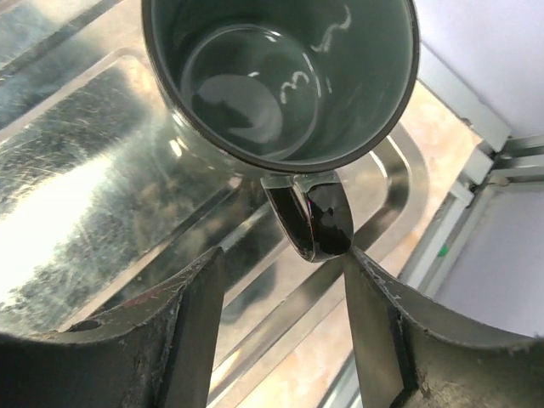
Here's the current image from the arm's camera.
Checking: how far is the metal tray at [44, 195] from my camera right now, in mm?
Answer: 179 millimeters.
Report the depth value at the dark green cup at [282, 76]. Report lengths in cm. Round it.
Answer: 17 centimeters.
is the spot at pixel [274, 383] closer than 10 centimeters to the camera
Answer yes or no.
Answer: No.
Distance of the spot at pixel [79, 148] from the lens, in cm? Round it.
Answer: 18 centimeters.
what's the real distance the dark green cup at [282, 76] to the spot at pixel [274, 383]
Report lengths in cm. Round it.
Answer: 16 centimeters.
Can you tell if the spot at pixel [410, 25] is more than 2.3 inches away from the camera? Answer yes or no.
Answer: Yes.
